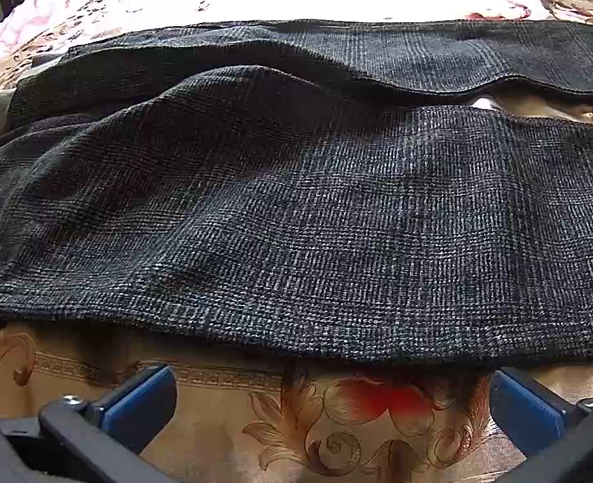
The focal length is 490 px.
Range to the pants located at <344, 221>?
22 centimetres
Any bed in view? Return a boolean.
True
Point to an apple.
Not found
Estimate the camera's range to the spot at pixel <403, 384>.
17 centimetres
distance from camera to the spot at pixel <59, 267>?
21 centimetres
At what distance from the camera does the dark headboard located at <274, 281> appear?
Not in view
